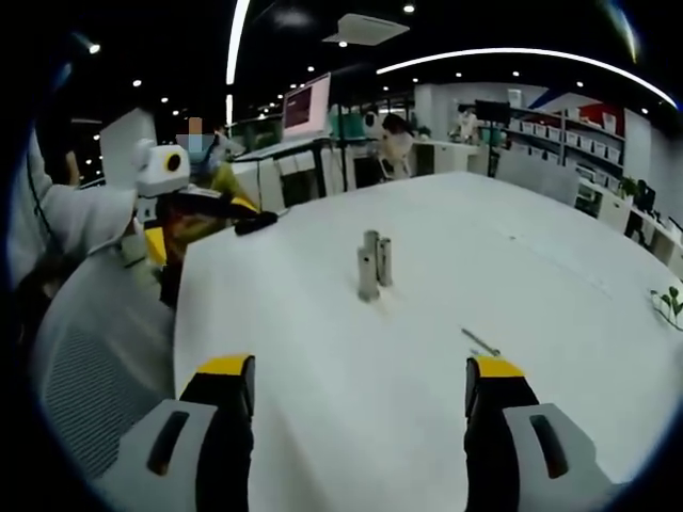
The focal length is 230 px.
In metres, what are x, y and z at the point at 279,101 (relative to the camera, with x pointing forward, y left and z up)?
(4.049, 1.666, 3.624)

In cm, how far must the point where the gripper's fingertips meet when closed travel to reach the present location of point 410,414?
7.7

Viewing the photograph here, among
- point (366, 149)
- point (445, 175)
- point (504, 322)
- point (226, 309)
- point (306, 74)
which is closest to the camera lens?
point (504, 322)

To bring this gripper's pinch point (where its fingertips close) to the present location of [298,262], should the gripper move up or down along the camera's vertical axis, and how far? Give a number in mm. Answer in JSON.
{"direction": "up", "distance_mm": 57}

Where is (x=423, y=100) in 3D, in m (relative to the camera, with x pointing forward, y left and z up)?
(4.247, -1.712, 3.830)

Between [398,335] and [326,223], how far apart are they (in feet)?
1.061

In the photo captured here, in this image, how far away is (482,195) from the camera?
61.8 centimetres

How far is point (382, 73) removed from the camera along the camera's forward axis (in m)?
4.037

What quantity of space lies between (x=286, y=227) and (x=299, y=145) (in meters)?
0.324

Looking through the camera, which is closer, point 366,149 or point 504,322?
point 504,322

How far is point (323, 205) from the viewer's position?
0.593 m

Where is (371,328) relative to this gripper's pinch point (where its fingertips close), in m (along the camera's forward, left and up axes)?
(0.105, -0.017, -0.010)

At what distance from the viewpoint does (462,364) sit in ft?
0.583

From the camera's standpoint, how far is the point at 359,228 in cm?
44.5

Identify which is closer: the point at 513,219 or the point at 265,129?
the point at 513,219

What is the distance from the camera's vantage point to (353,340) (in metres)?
0.219

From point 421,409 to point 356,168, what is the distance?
7.883 feet

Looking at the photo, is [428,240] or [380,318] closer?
[380,318]

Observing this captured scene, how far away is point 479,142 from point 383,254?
428.7 cm

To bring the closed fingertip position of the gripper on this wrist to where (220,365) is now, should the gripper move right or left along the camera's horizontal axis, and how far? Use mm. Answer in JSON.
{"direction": "left", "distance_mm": 56}

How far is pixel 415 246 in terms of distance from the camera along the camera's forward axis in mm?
370

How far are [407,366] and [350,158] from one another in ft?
7.183

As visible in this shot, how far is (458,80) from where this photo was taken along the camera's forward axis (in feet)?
12.158

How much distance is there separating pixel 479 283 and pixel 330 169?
201.5 cm

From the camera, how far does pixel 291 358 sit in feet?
0.662

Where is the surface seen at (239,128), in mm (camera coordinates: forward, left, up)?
(3929, 2483, 2912)

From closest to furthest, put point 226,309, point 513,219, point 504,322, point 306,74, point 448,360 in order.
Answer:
point 448,360 < point 504,322 < point 226,309 < point 513,219 < point 306,74
